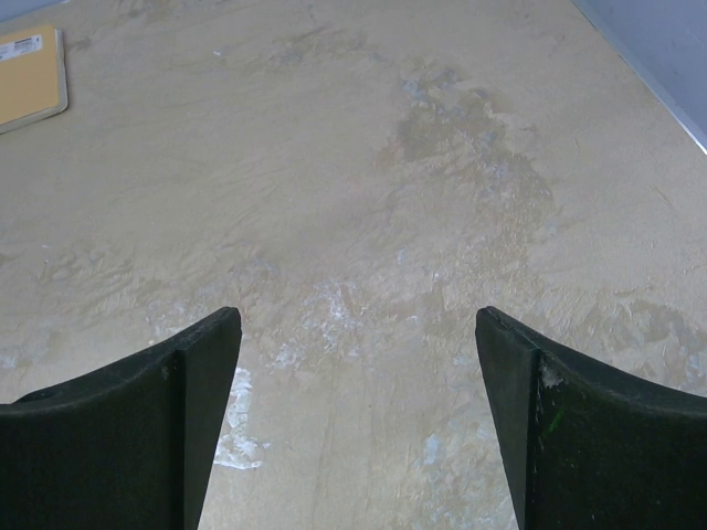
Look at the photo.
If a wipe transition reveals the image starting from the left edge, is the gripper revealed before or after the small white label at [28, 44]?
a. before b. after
b
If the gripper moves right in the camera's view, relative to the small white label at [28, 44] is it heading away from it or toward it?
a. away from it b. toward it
a
